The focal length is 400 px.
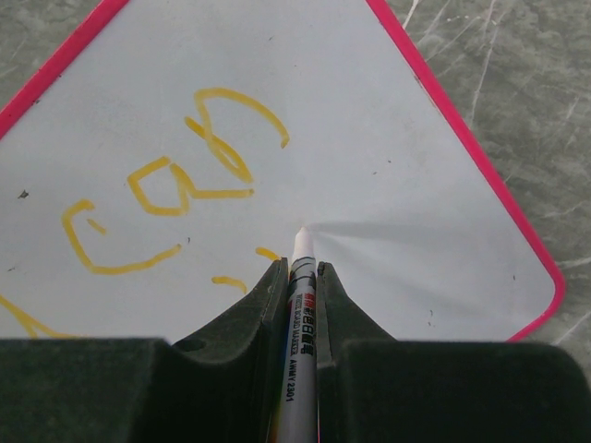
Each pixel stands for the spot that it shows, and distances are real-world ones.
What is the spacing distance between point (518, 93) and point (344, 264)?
0.639ft

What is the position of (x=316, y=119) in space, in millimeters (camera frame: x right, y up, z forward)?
(9, 44, 173)

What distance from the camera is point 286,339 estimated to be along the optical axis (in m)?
0.103

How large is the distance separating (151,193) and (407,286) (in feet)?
0.454

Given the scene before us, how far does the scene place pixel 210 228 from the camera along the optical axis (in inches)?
7.45

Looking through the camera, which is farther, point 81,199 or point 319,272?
point 81,199

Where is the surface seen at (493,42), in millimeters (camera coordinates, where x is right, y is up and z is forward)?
(149, 135, 291)

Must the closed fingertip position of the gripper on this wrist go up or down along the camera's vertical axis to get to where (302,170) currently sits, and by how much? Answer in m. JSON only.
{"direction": "up", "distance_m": 0.041}

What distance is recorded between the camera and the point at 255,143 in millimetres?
175

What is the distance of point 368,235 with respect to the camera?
200mm

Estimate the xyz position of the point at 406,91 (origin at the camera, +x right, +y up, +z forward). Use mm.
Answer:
(49, 57, 171)

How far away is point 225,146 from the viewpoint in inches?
6.85

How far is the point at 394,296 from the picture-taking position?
0.716 feet

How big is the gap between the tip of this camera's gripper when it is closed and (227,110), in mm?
74

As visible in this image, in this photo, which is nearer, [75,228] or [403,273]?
[75,228]

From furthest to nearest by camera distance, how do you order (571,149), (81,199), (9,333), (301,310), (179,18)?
1. (571,149)
2. (9,333)
3. (81,199)
4. (179,18)
5. (301,310)

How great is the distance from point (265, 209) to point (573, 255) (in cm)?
21.6

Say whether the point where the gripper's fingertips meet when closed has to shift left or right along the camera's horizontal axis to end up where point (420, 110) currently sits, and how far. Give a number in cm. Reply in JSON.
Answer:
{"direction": "right", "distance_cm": 5.3}

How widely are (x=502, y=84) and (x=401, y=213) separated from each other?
16.6 centimetres

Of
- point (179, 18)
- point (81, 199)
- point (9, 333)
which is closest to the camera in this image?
point (179, 18)

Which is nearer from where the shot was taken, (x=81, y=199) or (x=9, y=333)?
(x=81, y=199)

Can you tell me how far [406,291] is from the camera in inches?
8.56

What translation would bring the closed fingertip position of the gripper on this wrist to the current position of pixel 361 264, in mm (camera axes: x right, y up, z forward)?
(31, -4, 58)

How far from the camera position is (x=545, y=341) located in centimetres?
25.9

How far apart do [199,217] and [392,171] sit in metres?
0.092

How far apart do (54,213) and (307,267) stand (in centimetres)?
11.5

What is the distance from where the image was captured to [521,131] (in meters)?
0.278
